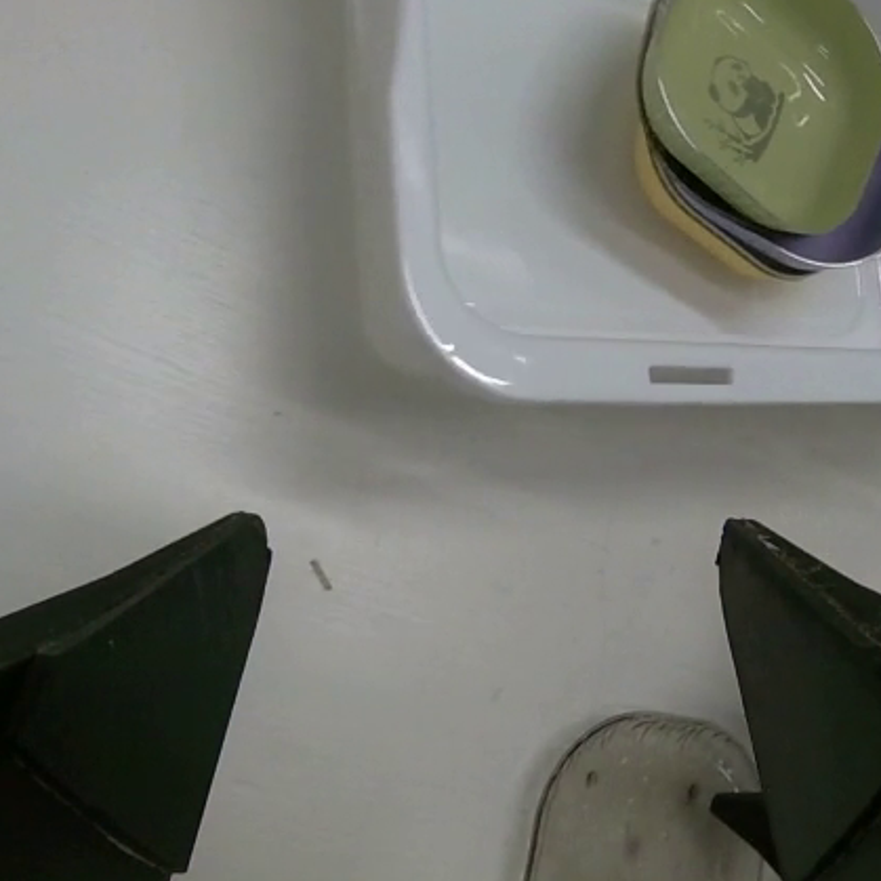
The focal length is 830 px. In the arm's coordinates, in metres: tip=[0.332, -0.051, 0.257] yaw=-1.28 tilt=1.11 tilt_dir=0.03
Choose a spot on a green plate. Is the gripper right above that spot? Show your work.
Green plate: pixel (766, 76)
Where the gripper would land: (251, 560)
Gap right in the image ≈ 0.241 m
Gap up in the image ≈ 0.260 m
Image right, in the arm's axes = (cos(yaw), sin(yaw)) = (cos(-1.28), sin(-1.28)) = (0.287, -0.958)
Image up, in the arm's axes = (-sin(yaw), cos(yaw)) = (0.958, 0.287)
Move = gap right × image right + gap up × image up = 0.241 × (0.287, -0.958) + 0.260 × (0.958, 0.287) = (0.318, -0.156) m
Target = tip + move = (0.332, -0.051) + (0.318, -0.156) = (0.650, -0.207) m
Length of the move = √(0.318² + (-0.156)²) = 0.354 m
Lined up (within 0.02 m)? 0.354 ≥ 0.02, so no
